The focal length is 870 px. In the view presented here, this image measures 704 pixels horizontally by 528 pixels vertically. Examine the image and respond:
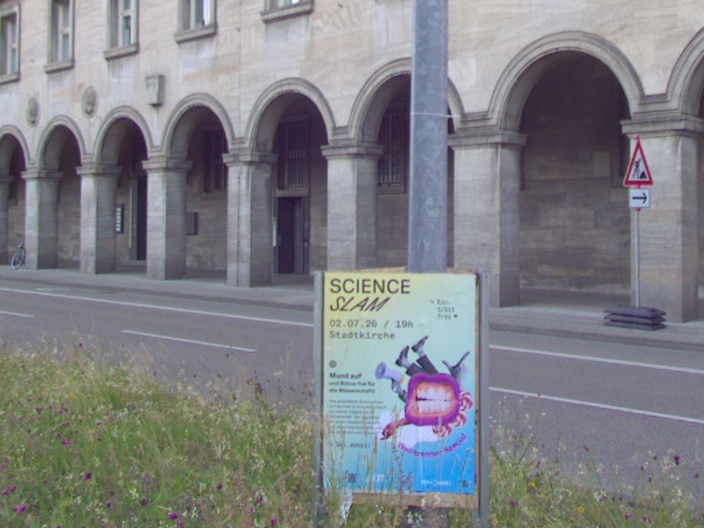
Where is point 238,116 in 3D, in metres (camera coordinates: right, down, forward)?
(-2.88, -3.65, 22.02)

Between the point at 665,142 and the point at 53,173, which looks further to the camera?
the point at 53,173

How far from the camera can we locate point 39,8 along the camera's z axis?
2908cm

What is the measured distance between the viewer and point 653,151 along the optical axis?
14.5m

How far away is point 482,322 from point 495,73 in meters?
4.79

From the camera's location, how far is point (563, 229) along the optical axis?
64.7 feet

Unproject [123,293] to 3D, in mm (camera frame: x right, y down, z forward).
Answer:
(-5786, 699, 22472)

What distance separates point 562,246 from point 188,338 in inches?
388

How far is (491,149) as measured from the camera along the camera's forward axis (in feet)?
54.9

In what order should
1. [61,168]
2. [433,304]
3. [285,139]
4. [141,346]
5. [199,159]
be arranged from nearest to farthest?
[141,346]
[433,304]
[285,139]
[199,159]
[61,168]

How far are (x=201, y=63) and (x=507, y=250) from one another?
1051cm

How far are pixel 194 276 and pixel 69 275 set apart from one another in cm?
452

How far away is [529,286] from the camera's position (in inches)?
797

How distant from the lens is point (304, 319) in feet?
53.8

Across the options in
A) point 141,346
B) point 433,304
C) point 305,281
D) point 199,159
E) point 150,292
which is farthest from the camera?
point 199,159

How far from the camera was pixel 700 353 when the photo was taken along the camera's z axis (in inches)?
482

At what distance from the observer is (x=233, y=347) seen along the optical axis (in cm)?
1183

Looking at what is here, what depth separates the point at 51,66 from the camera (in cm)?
2847

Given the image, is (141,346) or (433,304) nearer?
(141,346)

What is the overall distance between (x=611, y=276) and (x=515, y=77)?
5.14 meters

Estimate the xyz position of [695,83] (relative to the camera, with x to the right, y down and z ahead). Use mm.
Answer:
(5726, -2914, 14213)

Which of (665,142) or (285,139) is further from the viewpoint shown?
(285,139)

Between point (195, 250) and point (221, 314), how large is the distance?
12032 mm
